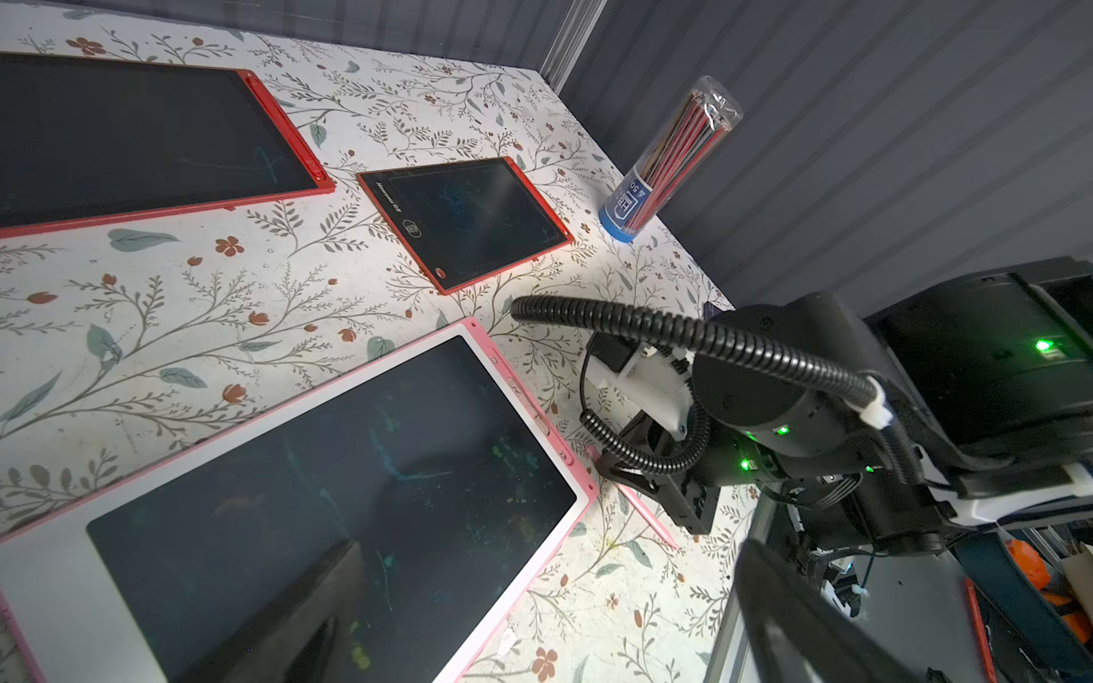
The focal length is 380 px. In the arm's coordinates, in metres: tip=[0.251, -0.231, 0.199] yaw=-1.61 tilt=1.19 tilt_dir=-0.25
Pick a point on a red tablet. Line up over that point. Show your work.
Red tablet: pixel (138, 138)
Where the gripper would land: (397, 616)
Error right in the picture: about -0.248 m
Error up in the picture: about 0.260 m
Picture right, in the arm's axes = (cos(yaw), sin(yaw)) = (cos(-1.61), sin(-1.61)) = (-0.039, -0.999)
Picture up, in the arm's axes = (-sin(yaw), cos(yaw)) = (0.999, -0.039)
Move = error right * picture right + error up * picture up = -0.248 * (-0.039, -0.999) + 0.260 * (0.999, -0.039) = (0.269, 0.238) m
Goal = tip + move = (0.251, -0.231) + (0.269, 0.238) = (0.520, 0.007) m
Length of the move = sqrt(0.269^2 + 0.238^2) = 0.359 m
Lined up already (within 0.02 m)? 0.359 >= 0.02, so no
